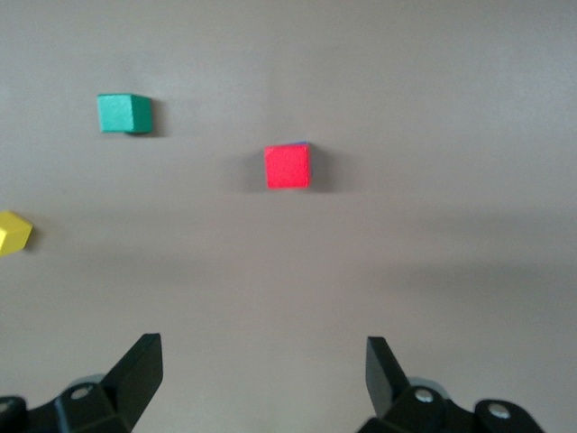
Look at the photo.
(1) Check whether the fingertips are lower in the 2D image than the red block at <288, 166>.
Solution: Yes.
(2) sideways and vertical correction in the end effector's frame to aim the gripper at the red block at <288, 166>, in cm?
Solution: Go 1.1 cm to the right and 9.1 cm up.
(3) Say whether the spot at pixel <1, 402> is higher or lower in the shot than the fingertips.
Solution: The spot at pixel <1, 402> is lower in the shot.
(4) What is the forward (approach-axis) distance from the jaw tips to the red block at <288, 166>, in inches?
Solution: About 10.1 in along the axis.
